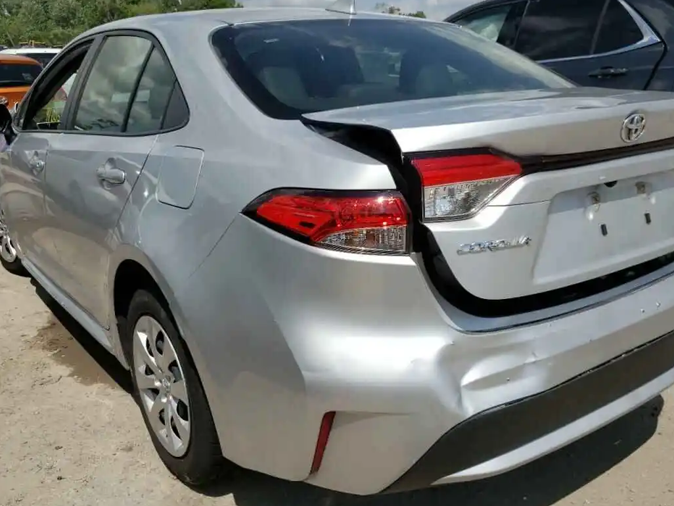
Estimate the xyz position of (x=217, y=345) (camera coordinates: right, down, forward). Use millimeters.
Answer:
(-337, 261, 2081)

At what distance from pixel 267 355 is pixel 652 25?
4.12 meters

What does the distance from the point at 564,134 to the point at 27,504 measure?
2.14 meters

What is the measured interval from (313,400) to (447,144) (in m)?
0.71

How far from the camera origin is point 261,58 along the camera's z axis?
8.15 feet

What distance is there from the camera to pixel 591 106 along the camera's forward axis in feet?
6.65

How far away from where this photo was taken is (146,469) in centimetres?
275

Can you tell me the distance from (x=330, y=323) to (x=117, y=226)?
1125 mm

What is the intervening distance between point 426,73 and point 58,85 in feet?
7.09

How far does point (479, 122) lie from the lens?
5.96ft

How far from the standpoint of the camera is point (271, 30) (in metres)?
2.70

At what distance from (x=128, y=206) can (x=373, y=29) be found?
45.6 inches

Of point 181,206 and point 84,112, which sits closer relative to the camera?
point 181,206

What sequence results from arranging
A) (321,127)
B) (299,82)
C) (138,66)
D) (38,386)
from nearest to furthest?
1. (321,127)
2. (299,82)
3. (138,66)
4. (38,386)

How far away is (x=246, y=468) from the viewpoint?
2.36 m

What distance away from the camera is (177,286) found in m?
2.21

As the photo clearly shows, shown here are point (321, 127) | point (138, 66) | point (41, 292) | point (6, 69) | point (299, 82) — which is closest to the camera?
point (321, 127)

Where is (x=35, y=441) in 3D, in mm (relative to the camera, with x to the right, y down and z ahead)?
(-1214, 760, 2984)

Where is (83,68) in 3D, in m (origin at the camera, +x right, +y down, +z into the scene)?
(-1.15, -0.83, 3.40)

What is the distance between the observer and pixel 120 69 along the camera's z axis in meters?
3.04

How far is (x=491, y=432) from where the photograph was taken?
1841 mm

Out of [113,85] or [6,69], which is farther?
[6,69]

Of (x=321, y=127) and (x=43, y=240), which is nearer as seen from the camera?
(x=321, y=127)
